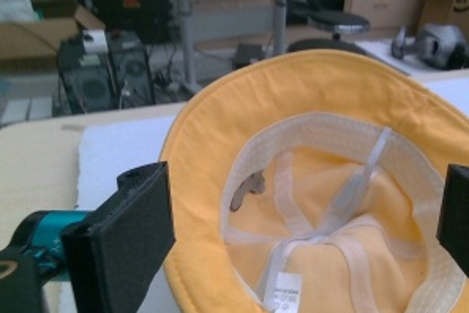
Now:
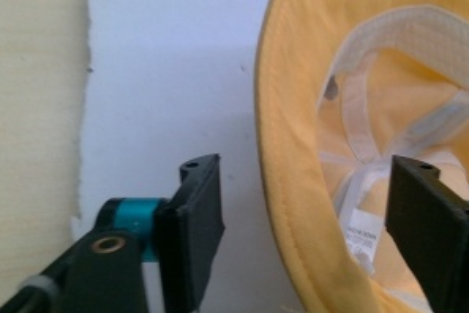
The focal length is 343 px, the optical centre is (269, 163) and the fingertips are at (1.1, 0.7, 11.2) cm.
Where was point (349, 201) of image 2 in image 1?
[274, 267]
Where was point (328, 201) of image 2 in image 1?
[224, 256]
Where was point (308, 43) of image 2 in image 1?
[205, 153]
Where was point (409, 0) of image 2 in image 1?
[294, 112]
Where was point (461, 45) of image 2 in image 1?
[349, 133]
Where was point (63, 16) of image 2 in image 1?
[62, 173]
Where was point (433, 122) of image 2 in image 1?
[346, 194]
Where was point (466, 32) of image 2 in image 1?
[349, 124]
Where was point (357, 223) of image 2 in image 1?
[282, 284]
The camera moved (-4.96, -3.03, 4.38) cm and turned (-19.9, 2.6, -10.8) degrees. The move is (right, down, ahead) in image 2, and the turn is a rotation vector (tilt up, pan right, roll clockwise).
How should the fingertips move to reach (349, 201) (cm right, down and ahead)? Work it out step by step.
Match in image 1: (274, 267)
Lens distortion: small
Corrected for the turn = (274, 267) rotated by (19.9, -2.6, 10.8) degrees = (251, 143)
Parallax in x = 251 - 349 = -98 px
Pixels from centre = 251 - 269 = -18 px
Depth = (focal length * move right - pixels from centre * move ahead) / parallax = (343 * (-4.96) - (-18) * 4.38) / (-98) = (-1701.28 - (-78.84)) / (-98) = -1622.44 / (-98) = 16.6 cm
Right of the camera = (x - centre x) * depth / focal length = (349 - 269) * 16.6 / 343 = 3.9 cm
Down from the camera = (y - centre y) * depth / focal length = (201 - 163) * 16.6 / 343 = 1.8 cm
Offset = (right, down, depth) - fingertips = (3.9, 1.8, 16.6) - (1.1, 0.7, 11.2) = (2.8, 1.1, 5.4) cm
Between the fingers? no
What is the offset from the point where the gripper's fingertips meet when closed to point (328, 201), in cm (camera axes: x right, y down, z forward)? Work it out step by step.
Match in image 1: (224, 256)
Lens distortion: small
Corrected for the turn = (224, 256) rotated by (19.9, -2.6, 10.8) degrees = (204, 124)
Parallax in x = 204 - 328 = -124 px
Pixels from centre = 204 - 269 = -65 px
Depth = (focal length * move right - pixels from centre * move ahead) / parallax = (343 * (-4.96) - (-65) * 4.38) / (-124) = (-1701.28 - (-284.7)) / (-124) = -1416.58 / (-124) = 11.4 cm
Right of the camera = (x - centre x) * depth / focal length = (328 - 269) * 11.4 / 343 = 2.0 cm
Down from the camera = (y - centre y) * depth / focal length = (201 - 163) * 11.4 / 343 = 1.3 cm
Offset = (right, down, depth) - fingertips = (2.0, 1.3, 11.4) - (1.1, 0.7, 11.2) = (0.9, 0.6, 0.2) cm
Between the fingers? yes
